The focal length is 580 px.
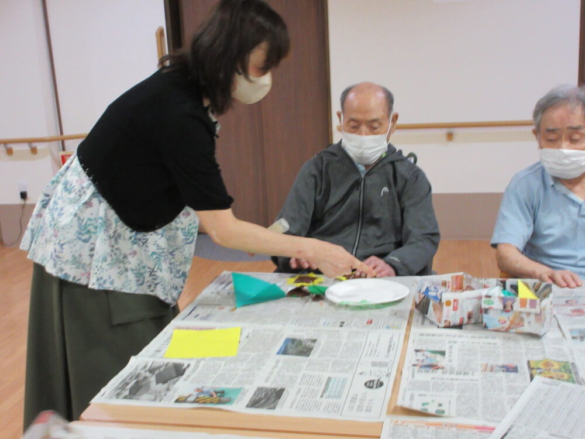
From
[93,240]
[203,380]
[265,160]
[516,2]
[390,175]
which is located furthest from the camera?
[265,160]

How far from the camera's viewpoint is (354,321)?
4.52 ft

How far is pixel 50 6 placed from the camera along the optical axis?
14.6 ft

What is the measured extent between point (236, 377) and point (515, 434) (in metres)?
0.51

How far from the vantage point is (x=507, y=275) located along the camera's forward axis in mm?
1862

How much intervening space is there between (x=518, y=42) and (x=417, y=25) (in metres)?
0.68

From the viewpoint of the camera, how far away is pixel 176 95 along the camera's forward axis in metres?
1.34

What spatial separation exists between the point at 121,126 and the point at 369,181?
3.15 ft

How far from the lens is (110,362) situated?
4.98 feet

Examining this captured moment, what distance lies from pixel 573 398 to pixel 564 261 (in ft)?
3.17

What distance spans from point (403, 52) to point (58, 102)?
2.71 metres

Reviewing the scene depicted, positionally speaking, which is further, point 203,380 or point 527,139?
point 527,139

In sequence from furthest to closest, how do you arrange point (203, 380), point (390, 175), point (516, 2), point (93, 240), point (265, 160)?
point (265, 160), point (516, 2), point (390, 175), point (93, 240), point (203, 380)

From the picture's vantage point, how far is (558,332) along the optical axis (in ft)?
4.16

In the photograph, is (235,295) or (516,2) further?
(516,2)

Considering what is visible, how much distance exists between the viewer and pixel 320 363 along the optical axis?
3.84ft

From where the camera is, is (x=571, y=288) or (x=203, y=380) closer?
(x=203, y=380)

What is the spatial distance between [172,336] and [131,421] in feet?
1.07

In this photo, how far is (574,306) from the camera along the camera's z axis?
1.41 meters

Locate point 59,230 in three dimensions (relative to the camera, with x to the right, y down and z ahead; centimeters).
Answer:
(-57, 3, 143)

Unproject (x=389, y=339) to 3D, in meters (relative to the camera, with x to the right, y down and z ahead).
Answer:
(0.21, 0.26, 1.27)

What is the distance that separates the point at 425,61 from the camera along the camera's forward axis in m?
4.07

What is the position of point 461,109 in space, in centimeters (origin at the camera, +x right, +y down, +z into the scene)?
(119, -77, 412)
